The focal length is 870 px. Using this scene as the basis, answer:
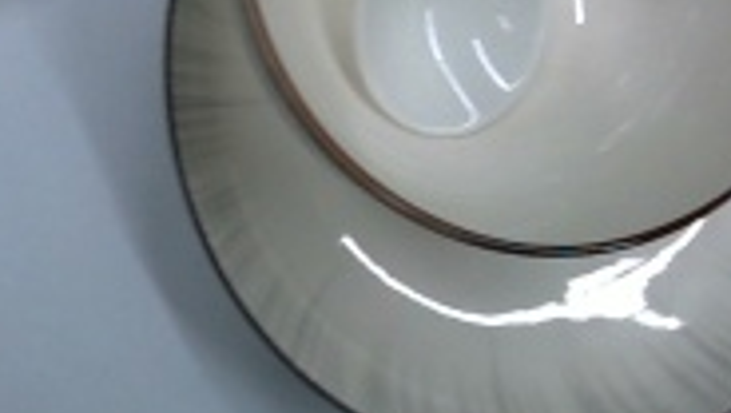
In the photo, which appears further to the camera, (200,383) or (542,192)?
(200,383)

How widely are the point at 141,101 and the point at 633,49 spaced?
4.49 inches

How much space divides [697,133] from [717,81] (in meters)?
0.013

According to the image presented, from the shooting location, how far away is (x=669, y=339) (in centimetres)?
22.9

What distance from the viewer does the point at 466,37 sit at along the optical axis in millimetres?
193

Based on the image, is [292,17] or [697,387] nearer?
[292,17]

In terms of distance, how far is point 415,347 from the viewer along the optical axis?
21.4cm

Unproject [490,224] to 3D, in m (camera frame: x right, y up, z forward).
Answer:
(0.025, -0.004, 0.179)

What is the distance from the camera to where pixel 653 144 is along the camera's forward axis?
0.607 feet

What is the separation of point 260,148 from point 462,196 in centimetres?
4.7

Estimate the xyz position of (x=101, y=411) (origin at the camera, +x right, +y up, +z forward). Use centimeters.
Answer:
(-6.5, -5.0, 20.6)

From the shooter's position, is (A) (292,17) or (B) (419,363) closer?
(A) (292,17)

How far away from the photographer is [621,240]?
0.156 m

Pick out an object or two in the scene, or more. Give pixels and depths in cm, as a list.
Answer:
- white spoon [446,9]: 18.9 cm

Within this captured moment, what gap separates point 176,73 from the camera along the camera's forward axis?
17.6cm

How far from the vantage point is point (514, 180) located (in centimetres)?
19.6

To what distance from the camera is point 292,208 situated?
0.205 m

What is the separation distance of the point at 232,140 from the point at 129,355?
0.060 meters
